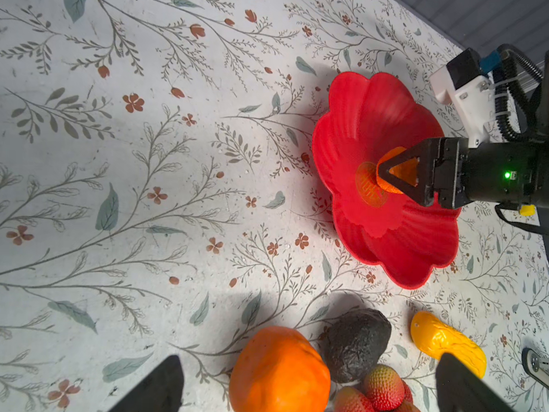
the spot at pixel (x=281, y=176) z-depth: 303 mm
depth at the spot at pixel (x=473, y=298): 404 mm
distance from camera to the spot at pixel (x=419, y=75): 472 mm
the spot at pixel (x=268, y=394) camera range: 186 mm
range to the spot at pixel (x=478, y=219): 457 mm
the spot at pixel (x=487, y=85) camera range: 248 mm
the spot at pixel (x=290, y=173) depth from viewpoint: 309 mm
